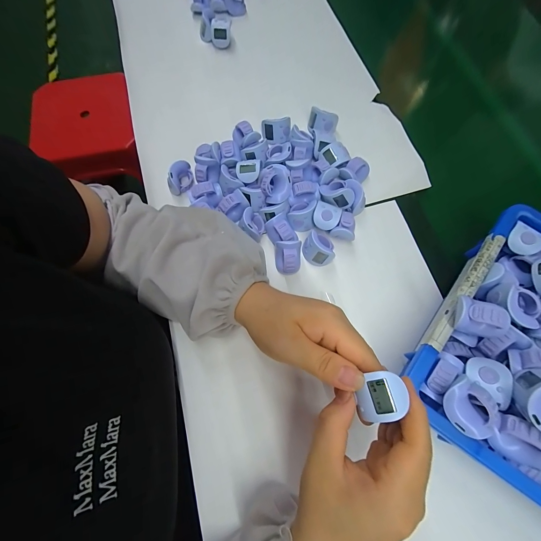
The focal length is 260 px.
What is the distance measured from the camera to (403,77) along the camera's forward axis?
5.048ft

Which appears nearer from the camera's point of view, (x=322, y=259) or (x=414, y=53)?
(x=322, y=259)

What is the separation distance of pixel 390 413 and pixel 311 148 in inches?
11.82

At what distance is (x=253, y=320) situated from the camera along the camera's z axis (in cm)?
21.4

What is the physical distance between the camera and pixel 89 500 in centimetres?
16.5

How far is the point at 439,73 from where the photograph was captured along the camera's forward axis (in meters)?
1.42

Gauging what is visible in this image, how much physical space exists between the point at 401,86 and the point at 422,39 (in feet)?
0.82

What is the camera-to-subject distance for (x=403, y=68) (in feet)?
4.92

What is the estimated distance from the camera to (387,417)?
0.558 feet

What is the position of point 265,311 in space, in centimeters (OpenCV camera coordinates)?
(-0.4, 3.3, 21.0)

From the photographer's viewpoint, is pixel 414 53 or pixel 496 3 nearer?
pixel 496 3

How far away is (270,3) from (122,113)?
0.46m

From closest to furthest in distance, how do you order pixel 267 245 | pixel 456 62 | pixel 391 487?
1. pixel 391 487
2. pixel 267 245
3. pixel 456 62

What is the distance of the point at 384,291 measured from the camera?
0.32 metres

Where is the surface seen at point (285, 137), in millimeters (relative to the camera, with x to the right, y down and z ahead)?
(20, -185, 368)

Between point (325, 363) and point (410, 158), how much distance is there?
316 millimetres

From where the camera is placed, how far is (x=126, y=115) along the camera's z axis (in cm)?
71.6

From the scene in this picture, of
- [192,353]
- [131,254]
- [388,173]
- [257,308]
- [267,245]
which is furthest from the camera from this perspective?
[388,173]

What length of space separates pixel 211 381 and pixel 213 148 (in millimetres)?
281

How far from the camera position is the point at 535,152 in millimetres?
1235

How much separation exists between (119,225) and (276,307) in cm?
17.3

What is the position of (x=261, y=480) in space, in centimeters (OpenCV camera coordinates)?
(-0.8, 19.8, 24.9)
